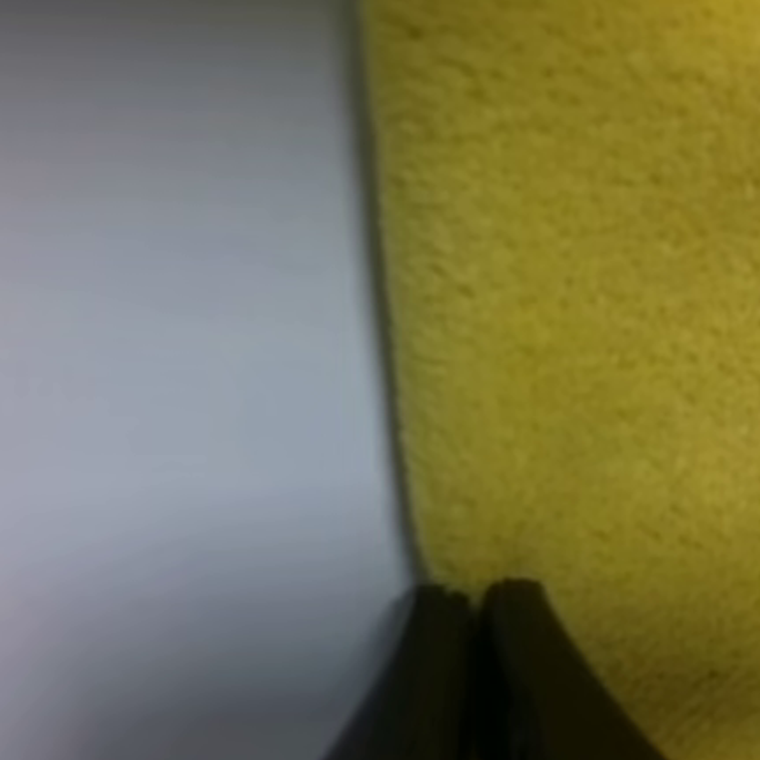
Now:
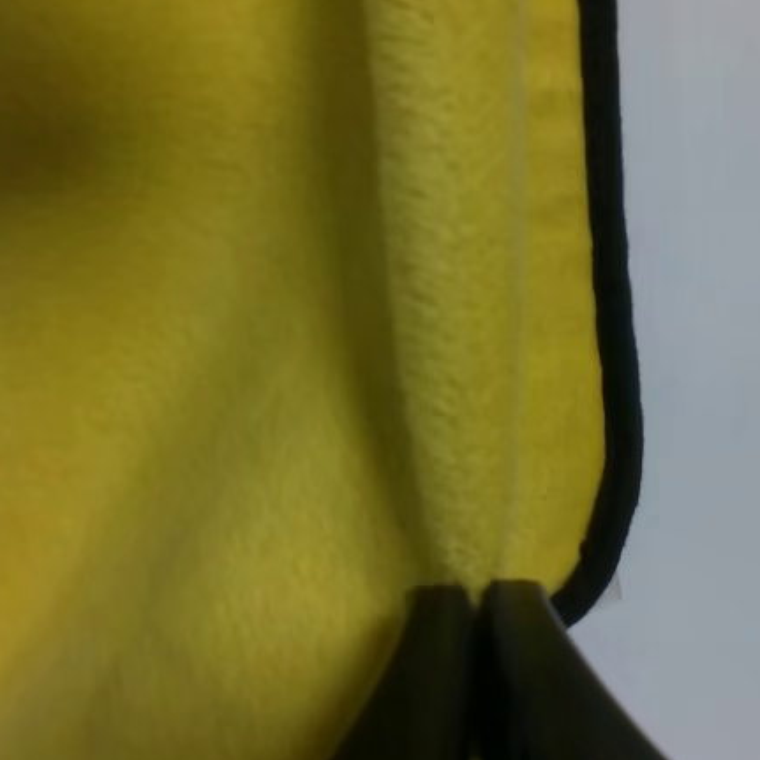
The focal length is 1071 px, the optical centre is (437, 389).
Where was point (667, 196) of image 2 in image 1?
out of view
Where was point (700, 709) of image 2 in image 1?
out of view
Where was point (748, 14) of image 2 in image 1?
out of view
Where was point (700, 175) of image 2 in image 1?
out of view
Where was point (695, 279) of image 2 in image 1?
out of view
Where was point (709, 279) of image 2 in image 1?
out of view
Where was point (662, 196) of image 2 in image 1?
out of view
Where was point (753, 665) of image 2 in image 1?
out of view
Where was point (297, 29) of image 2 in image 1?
out of view
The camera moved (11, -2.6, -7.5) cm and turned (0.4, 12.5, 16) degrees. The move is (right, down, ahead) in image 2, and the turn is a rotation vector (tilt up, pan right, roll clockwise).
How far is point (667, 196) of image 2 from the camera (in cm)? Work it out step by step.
Same point in image 1: out of view, so can't triangulate
Depth by eye: about 26.3 cm
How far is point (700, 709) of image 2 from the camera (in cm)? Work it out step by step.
Same point in image 1: out of view, so can't triangulate
Depth by eye: about 29.9 cm
